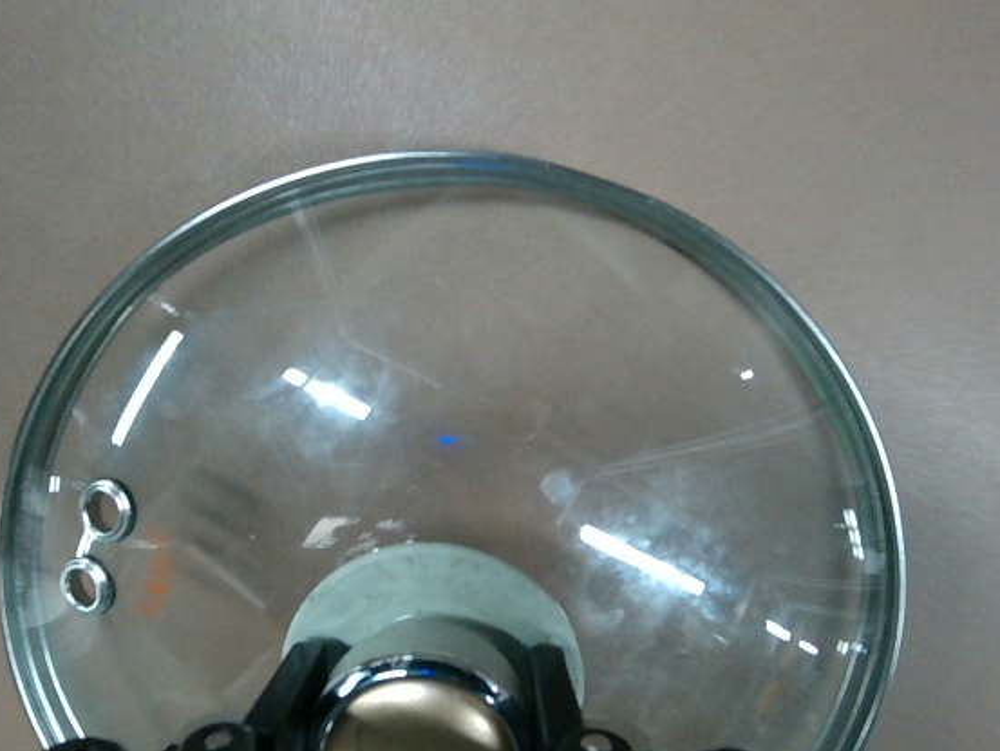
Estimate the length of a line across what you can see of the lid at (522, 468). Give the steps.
True size ≈ 24.2 cm
Endpoints: (19, 437), (892, 492)
Size in pixels = √((892 - 19)² + (492 - 437)²) = 875 px
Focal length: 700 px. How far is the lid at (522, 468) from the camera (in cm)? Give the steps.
Distance from the camera = focal length · true size / size in pixels = 700 · 24.2 / 875 = 19.4 cm
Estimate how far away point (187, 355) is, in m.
0.20
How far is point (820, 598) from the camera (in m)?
0.20
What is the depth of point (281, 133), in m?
0.18
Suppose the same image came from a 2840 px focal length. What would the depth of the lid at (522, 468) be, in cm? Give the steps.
Distance from the camera = focal length · true size / size in pixels = 2840 · 24.2 / 875 = 78.5 cm
